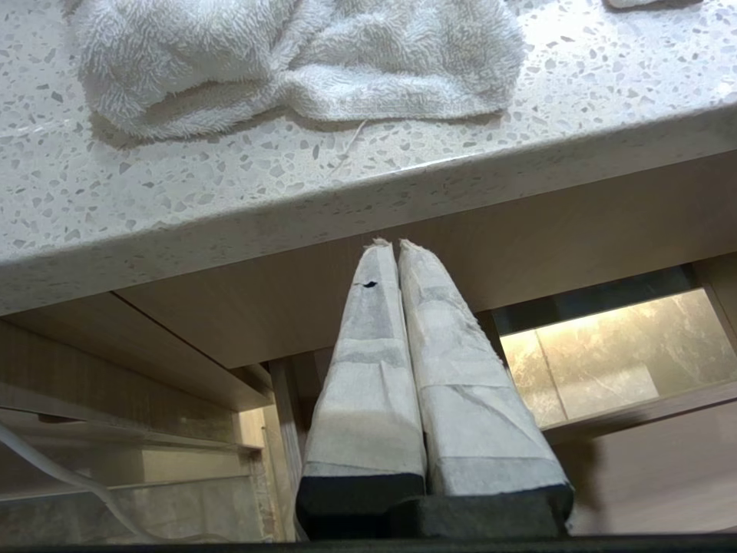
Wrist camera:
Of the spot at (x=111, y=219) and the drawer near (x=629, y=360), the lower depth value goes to the spot at (x=111, y=219).
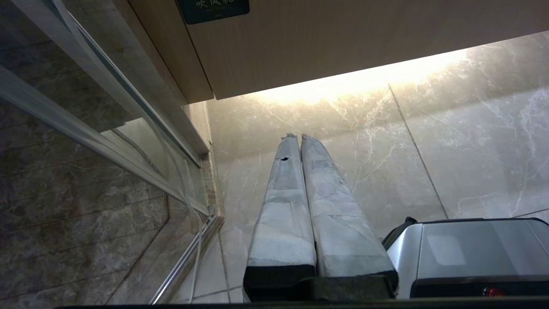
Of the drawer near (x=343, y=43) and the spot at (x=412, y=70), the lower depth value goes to the drawer near (x=343, y=43).
